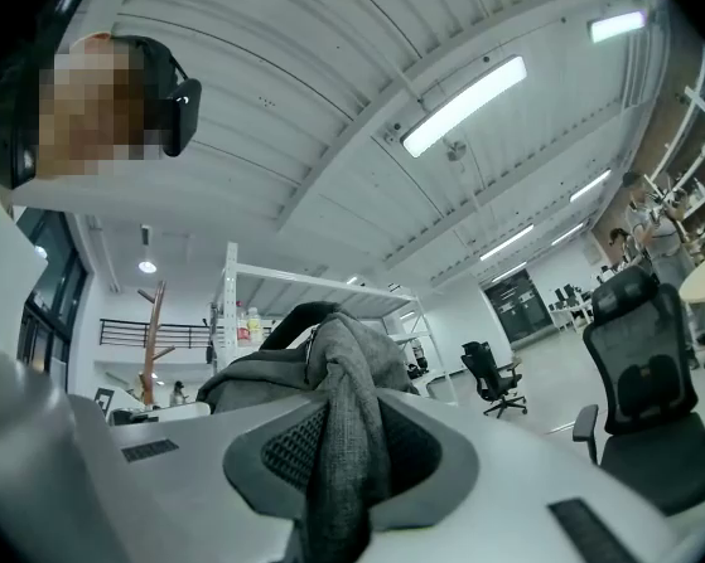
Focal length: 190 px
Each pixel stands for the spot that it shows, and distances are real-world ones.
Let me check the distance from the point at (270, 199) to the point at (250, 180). Roughly 0.9 feet.
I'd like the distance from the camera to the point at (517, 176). Roughly 7.0 feet.
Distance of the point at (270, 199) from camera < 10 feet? Yes.
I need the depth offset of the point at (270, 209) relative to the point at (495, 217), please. Roughly -3.9 feet.
